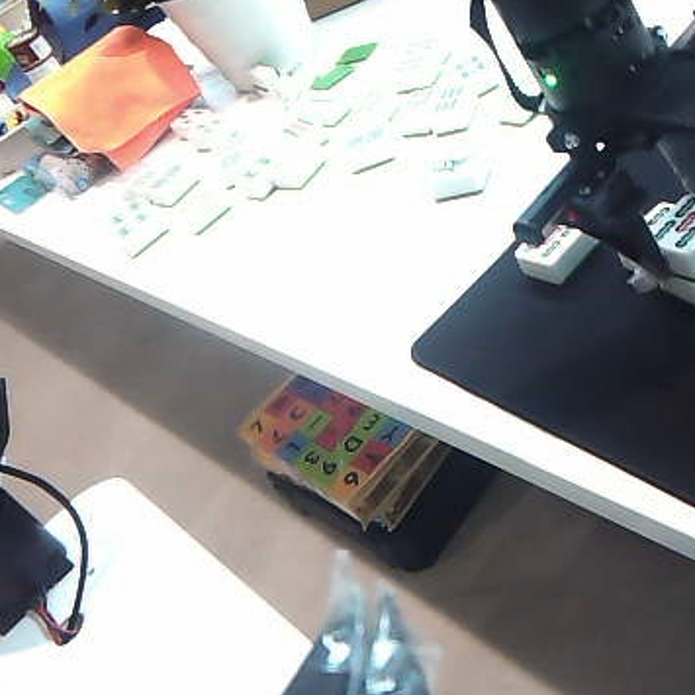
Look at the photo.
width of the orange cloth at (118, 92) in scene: 0.155 m
